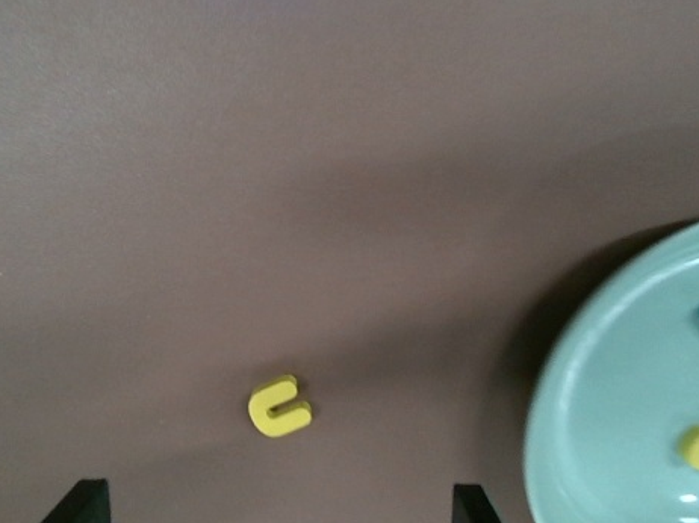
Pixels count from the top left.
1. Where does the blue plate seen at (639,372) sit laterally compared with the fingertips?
right by 15.1 centimetres
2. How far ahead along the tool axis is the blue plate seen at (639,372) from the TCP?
about 9.4 centimetres
